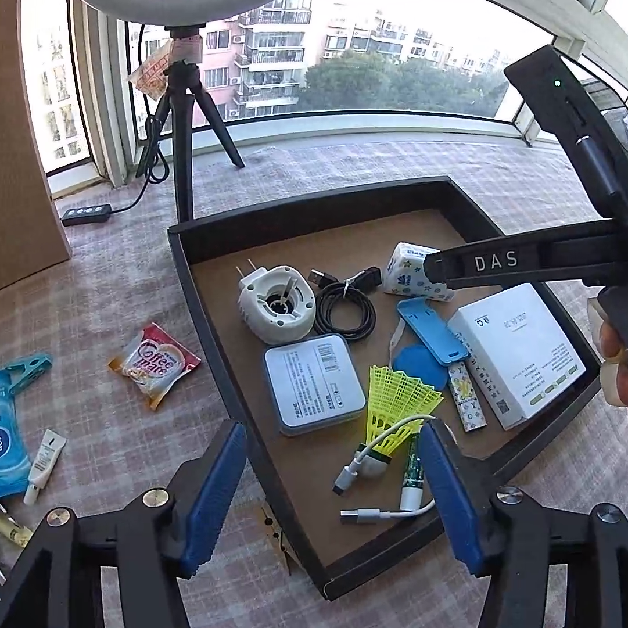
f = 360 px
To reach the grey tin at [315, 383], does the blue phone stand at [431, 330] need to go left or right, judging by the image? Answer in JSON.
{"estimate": "left"}
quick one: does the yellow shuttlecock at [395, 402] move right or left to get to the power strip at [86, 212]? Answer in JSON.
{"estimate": "left"}
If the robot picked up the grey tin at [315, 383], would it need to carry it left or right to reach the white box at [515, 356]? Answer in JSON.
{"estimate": "right"}
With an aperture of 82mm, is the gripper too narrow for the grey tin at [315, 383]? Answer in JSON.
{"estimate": false}
